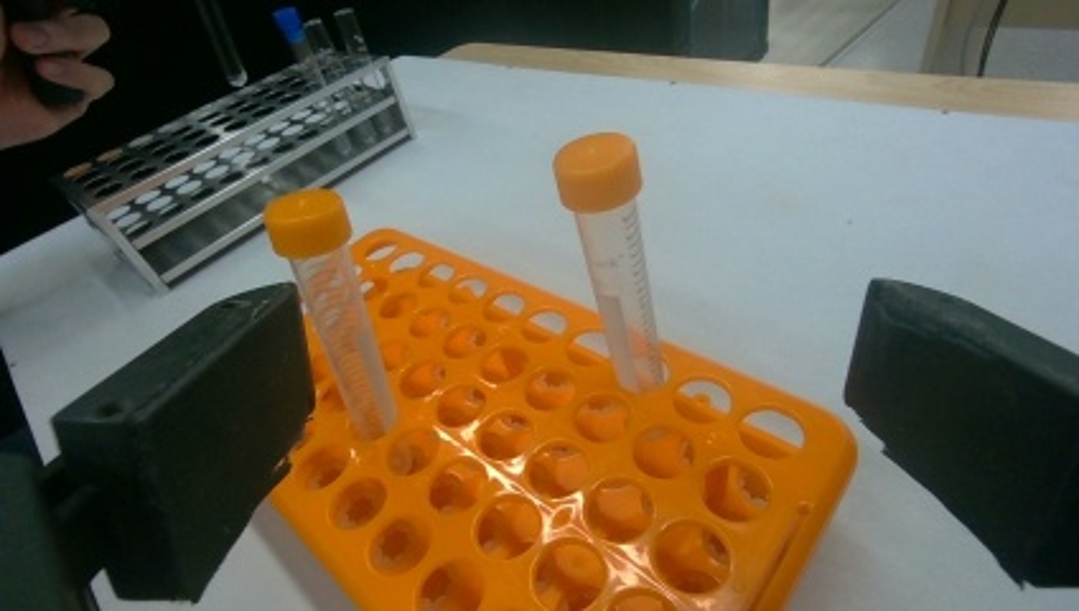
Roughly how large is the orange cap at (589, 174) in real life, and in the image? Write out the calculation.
True span: about 1.9 cm
Opposite edges: (559, 182), (638, 162)
Apparent span = sqrt((638 - 559)^2 + (182 - 162)^2) = 81 px
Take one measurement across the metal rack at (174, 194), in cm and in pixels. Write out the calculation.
True span: about 24.0 cm
Opposite edges: (105, 235), (397, 96)
Apparent span = sqrt((397 - 105)^2 + (235 - 96)^2) = 323 px
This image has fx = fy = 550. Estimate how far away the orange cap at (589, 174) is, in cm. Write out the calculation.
Distance from the camera = focal length * true span / apparent span = 550 * 1.9 / 81 = 12.9 cm
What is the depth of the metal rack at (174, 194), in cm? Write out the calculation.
Distance from the camera = focal length * true span / apparent span = 550 * 24.0 / 323 = 40.9 cm
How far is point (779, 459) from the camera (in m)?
0.157
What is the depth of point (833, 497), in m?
0.145
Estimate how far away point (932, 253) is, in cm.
26.4
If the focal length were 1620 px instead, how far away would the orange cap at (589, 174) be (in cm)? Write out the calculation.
Distance from the camera = focal length * true span / apparent span = 1620 * 1.9 / 81 = 38.0 cm
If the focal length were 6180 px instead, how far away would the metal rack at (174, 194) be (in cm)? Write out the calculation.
Distance from the camera = focal length * true span / apparent span = 6180 * 24.0 / 323 = 459.2 cm
